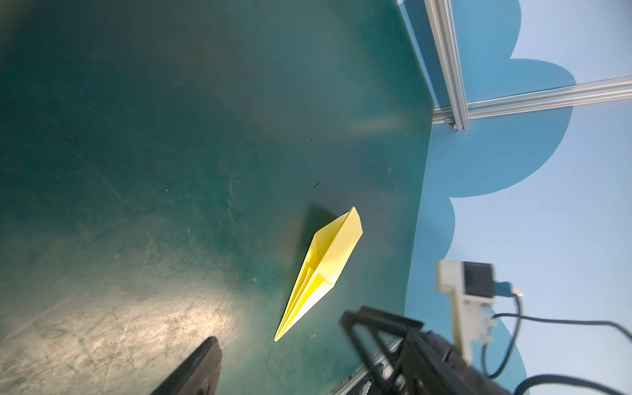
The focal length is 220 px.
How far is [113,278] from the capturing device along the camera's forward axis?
159mm

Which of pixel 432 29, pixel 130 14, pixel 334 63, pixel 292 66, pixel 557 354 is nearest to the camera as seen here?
pixel 130 14

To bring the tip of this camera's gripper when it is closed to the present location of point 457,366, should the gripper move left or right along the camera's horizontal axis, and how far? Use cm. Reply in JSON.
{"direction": "right", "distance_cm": 11.5}

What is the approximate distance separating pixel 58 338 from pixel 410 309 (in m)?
0.72

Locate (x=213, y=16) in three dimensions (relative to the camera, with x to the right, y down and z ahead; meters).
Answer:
(-0.088, -0.158, 0.195)

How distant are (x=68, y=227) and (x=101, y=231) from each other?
0.02 meters

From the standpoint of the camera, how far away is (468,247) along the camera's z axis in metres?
0.64

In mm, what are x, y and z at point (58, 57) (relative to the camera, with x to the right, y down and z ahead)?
(-152, -84, 132)

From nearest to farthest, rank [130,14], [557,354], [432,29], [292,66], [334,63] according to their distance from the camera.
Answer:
1. [130,14]
2. [292,66]
3. [334,63]
4. [432,29]
5. [557,354]

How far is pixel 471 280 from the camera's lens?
0.685ft

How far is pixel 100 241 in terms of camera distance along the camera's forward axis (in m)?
0.15

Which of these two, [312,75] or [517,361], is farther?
[517,361]

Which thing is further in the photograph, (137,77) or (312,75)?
(312,75)

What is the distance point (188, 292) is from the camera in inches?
7.73

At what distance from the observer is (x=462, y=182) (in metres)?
0.67

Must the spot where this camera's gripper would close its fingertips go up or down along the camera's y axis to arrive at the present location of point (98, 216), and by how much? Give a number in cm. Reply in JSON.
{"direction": "up", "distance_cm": 4.6}

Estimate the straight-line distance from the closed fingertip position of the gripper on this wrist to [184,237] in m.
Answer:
0.15

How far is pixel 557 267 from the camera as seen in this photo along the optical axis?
0.54 meters

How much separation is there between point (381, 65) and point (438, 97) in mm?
371

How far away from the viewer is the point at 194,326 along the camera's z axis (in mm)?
201

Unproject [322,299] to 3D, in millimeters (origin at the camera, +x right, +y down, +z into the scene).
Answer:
(14, 133, 341)

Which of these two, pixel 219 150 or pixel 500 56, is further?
pixel 500 56

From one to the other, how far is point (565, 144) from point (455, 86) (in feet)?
1.09

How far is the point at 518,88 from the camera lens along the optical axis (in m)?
0.62

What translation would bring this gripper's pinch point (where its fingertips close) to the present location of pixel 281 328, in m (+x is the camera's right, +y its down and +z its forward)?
(-0.040, 0.092, 0.186)

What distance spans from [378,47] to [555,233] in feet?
2.02

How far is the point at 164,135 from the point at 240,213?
9.2 cm
